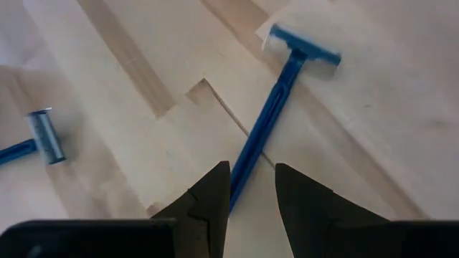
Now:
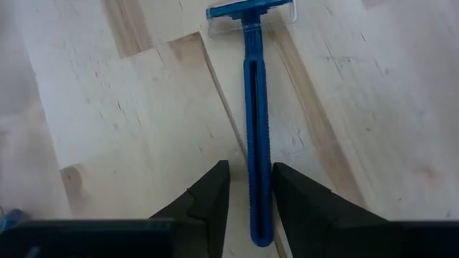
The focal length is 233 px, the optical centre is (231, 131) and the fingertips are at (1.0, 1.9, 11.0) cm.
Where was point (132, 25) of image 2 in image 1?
[158, 93]
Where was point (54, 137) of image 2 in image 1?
[135, 188]
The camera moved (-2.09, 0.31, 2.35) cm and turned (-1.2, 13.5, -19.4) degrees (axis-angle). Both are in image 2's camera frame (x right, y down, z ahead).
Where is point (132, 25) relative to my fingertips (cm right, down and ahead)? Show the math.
Match in image 1: (158, 93)
Lens distortion: small
Without the rotation = (158, 93) rotated by (1.2, -13.5, 19.4) degrees = (113, 49)
Disparity in y = 49 - 25 = 24 px
Pixels from centre = 49 - 131 = -82 px
Depth = (focal length · move down - pixels from centre · move ahead) / disparity = (233 · 0.31 - (-82) · 2.35) / 24 = (72.23 - (-192.7)) / 24 = 264.93 / 24 = 11.0 cm
Right of the camera = (x - centre x) · depth / focal length = (132 - 231) · 11.0 / 233 = -4.7 cm
Down from the camera = (y - centre y) · depth / focal length = (25 - 131) · 11.0 / 233 = -5.0 cm
From the fingertips = (right, down, depth) - fingertips = (-4.7, -5.0, 11.0) - (1.0, 1.9, 11.0) = (-5.7, -6.9, 0.0) cm
If I closed now, would that point be between the fingertips? no
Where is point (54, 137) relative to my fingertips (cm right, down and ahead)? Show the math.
Match in image 1: (135, 188)
Lens distortion: small
Without the rotation = (135, 188) rotated by (1.2, -13.5, 19.4) degrees = (48, 141)
Disparity in x = 48 - 54 = -6 px, too small to triangulate
Depth by eye ≈ 10.3 cm
Right of the camera = (x - centre x) · depth / focal length = (54 - 231) · 10.3 / 233 = -7.8 cm
Down from the camera = (y - centre y) · depth / focal length = (137 - 131) · 10.3 / 233 = 0.3 cm
From the fingertips = (right, down, depth) - fingertips = (-7.8, 0.3, 10.3) - (1.0, 1.9, 11.0) = (-8.8, -1.6, -0.7) cm
If I closed now, would that point be between the fingertips? no
